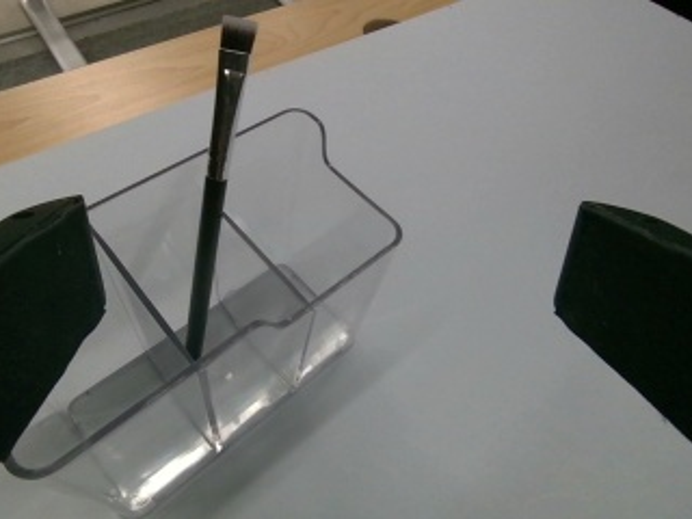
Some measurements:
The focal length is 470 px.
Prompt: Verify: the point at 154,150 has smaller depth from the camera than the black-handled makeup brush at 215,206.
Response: nope

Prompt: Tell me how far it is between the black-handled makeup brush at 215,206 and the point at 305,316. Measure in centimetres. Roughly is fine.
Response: I'd say 5 cm.

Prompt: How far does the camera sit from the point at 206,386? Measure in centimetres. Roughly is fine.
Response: Depth: 12 cm.

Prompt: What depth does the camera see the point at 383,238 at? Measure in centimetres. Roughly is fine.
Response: The point at 383,238 sits about 17 cm away.

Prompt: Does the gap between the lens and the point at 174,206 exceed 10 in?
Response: nope

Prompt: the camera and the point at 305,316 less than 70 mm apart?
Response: nope

